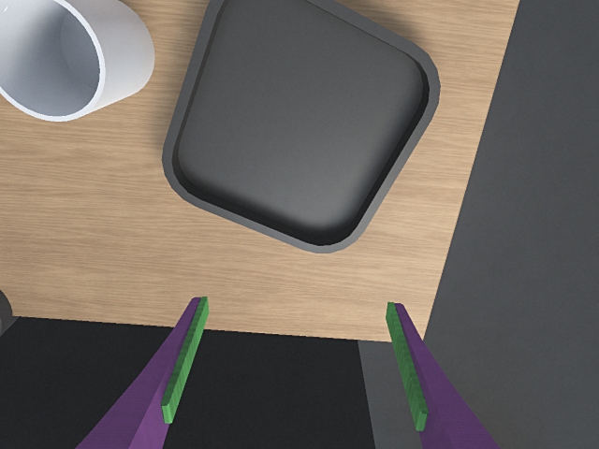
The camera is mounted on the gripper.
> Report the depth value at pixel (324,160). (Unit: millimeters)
Around 338 mm.
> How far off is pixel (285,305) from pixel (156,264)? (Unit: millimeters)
Roughly 133 mm.
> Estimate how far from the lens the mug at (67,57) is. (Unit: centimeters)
Maybe 30.3 cm.
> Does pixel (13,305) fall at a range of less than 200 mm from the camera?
no
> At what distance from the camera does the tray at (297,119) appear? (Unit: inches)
That's 12.7 in.
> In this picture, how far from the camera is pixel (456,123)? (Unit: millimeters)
326 mm from the camera.
